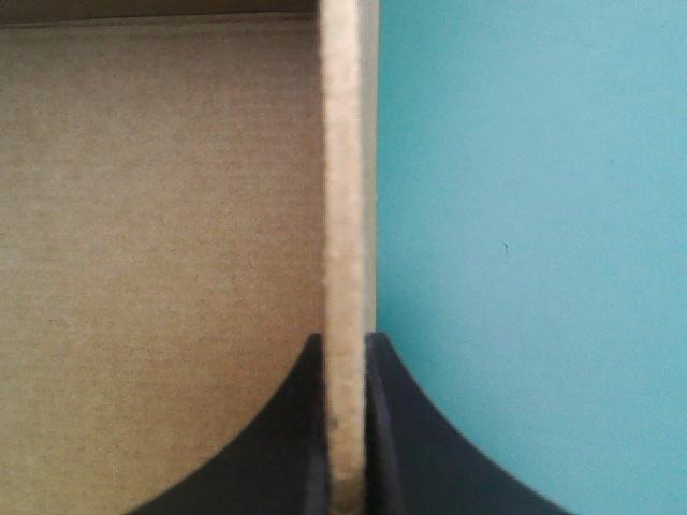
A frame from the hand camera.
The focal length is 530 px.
sensor-to-pixel (422, 273) distance:
0.335 m
depth order pixel (440, 377) vs pixel (97, 193) - farther:
Pixel (440, 377)
pixel (34, 386) depth:
0.176 m
estimated depth of pixel (121, 483):
0.177 m
pixel (592, 428) observed depth:
0.291 m
pixel (647, 354) camera distance:
0.298 m
distance pixel (34, 386) to pixel (121, 483):
0.043 m
